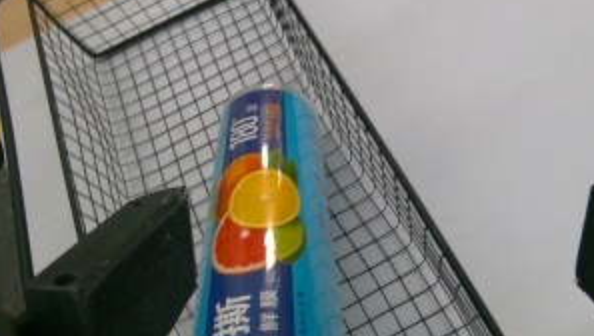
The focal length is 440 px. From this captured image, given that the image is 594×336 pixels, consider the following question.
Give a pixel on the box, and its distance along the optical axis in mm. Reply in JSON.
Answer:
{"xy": [275, 269], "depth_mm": 164}

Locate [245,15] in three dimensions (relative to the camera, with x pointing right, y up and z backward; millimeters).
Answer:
(-40, 119, -347)

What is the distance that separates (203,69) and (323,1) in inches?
4.16

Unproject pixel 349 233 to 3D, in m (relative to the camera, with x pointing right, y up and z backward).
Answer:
(0.032, -0.039, -0.258)

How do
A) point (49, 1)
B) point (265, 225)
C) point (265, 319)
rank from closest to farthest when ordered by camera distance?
1. point (265, 319)
2. point (265, 225)
3. point (49, 1)

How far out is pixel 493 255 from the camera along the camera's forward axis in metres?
0.24

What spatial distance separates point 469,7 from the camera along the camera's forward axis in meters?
0.31

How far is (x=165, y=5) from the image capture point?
0.37 metres

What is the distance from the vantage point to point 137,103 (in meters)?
0.34

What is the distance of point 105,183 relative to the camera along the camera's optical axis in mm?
302

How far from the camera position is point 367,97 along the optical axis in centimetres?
29.6

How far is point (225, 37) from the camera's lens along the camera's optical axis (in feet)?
1.13

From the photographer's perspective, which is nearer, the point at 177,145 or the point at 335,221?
the point at 335,221

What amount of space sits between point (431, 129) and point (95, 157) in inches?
8.90

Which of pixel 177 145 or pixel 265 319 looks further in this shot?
pixel 177 145

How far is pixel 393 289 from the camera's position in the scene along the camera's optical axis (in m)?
0.24

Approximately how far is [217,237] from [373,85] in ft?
0.55

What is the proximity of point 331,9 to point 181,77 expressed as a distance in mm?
125
